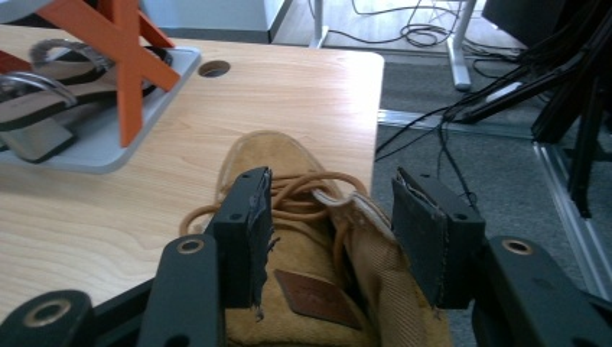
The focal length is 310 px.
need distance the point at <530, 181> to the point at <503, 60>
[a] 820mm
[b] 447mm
a
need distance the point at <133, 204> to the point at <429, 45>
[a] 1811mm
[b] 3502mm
a
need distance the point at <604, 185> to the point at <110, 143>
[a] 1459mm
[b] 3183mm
a
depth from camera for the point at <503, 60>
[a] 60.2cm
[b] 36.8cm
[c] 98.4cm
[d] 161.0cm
d
